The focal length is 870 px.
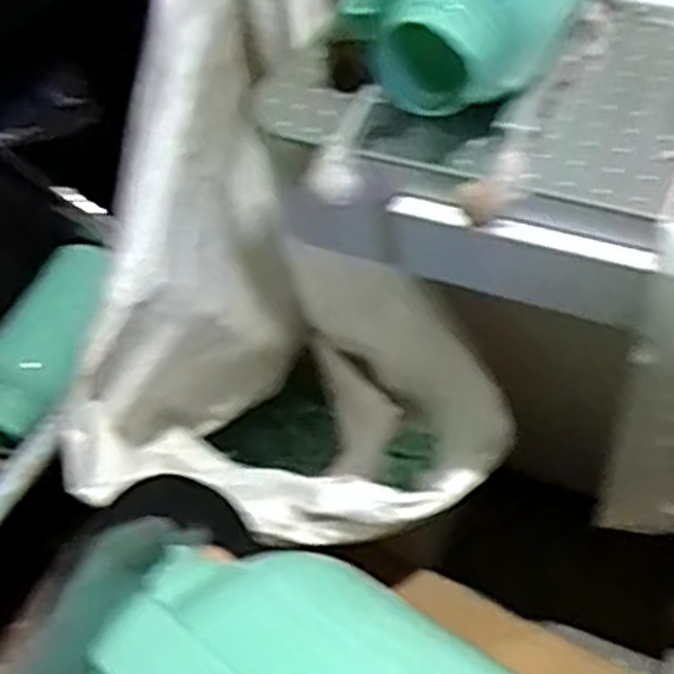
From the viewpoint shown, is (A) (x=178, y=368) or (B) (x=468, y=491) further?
(A) (x=178, y=368)

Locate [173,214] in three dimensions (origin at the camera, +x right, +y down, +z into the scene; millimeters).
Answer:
(-172, -130, 930)

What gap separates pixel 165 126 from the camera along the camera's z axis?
925mm

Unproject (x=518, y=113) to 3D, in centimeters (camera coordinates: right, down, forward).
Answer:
(13.2, -16.3, 61.9)

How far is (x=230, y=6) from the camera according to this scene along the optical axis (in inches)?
40.19

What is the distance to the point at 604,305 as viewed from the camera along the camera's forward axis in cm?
62.4

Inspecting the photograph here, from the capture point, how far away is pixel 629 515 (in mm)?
739

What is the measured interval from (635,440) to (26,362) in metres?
0.661

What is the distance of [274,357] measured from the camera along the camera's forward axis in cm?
116.9

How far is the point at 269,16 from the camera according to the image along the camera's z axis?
3.584 ft

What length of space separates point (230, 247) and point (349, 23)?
1.579 feet

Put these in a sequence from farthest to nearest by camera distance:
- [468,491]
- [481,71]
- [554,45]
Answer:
[468,491], [554,45], [481,71]

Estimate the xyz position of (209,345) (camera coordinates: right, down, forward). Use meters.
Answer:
(-0.148, 0.010, 1.025)

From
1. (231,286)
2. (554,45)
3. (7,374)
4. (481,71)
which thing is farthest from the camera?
(231,286)

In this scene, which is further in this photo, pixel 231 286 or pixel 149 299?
pixel 231 286

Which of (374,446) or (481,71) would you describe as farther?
(374,446)

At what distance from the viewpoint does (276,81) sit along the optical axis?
0.735 meters

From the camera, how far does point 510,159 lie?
589 mm

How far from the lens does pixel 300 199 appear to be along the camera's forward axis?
627mm

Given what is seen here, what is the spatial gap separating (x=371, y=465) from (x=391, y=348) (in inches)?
5.81

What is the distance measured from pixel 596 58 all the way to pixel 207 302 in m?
0.520

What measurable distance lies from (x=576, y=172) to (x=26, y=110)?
72.5cm

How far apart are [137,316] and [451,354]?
0.380 meters
